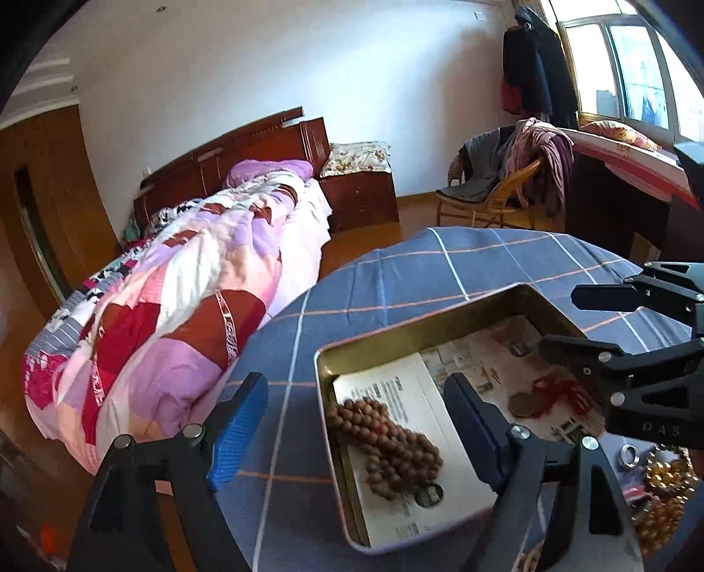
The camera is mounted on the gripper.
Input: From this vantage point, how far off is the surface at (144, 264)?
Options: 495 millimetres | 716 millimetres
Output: 716 millimetres
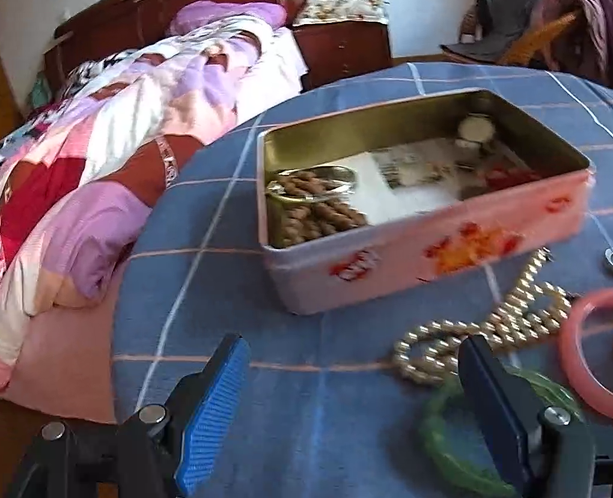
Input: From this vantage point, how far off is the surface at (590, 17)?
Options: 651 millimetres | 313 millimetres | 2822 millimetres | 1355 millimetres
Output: 651 millimetres
